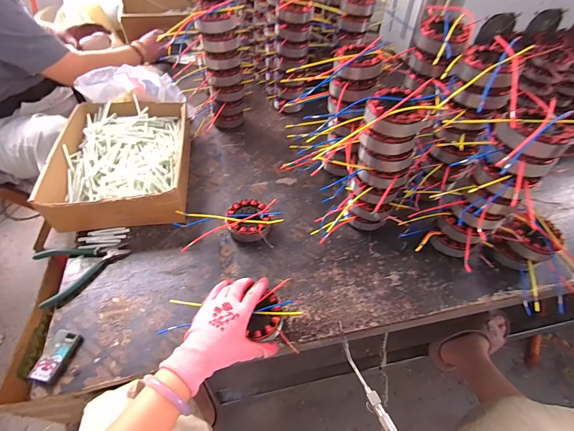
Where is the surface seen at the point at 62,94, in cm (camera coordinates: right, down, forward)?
(-67.0, -36.0, 92.3)

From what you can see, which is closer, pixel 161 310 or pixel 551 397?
pixel 161 310

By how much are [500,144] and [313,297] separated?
0.364 meters

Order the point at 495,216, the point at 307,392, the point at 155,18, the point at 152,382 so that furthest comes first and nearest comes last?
the point at 155,18, the point at 307,392, the point at 495,216, the point at 152,382

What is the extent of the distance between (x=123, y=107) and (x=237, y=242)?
44.3 centimetres

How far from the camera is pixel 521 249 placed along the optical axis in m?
0.540

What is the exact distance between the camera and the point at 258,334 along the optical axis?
1.484 ft

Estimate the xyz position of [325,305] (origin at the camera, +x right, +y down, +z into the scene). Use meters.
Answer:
(0.065, 0.152, 0.520)

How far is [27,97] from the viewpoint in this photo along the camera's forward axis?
2.762 feet

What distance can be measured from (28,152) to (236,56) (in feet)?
1.786

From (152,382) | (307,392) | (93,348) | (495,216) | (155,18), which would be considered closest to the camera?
(152,382)

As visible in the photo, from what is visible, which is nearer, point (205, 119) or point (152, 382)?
point (152, 382)

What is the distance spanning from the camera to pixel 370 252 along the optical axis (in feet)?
1.937

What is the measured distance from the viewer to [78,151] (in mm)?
658

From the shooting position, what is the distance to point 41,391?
16.63 inches

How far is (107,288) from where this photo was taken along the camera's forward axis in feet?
1.712

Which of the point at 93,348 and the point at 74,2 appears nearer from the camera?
the point at 93,348

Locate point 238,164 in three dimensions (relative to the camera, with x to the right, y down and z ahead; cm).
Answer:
(-11.6, -12.1, 74.1)

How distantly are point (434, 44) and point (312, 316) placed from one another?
50.1 centimetres

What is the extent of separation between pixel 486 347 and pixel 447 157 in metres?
0.536

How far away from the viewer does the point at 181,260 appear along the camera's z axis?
1.861 ft

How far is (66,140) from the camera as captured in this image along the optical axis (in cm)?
62.9

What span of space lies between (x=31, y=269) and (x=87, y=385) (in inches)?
39.02
